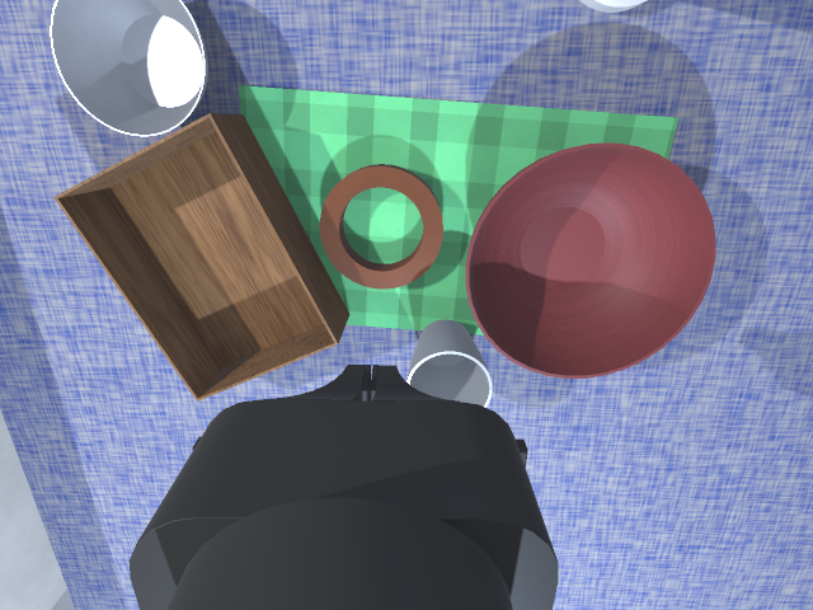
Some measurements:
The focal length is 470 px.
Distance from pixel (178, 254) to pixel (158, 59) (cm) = 17.1
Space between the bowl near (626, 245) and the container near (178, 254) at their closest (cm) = 12.0
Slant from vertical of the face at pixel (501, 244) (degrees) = 53
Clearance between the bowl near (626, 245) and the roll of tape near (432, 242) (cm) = 3.2
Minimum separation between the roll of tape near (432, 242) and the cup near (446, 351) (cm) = 5.1
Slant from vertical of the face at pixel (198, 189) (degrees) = 90
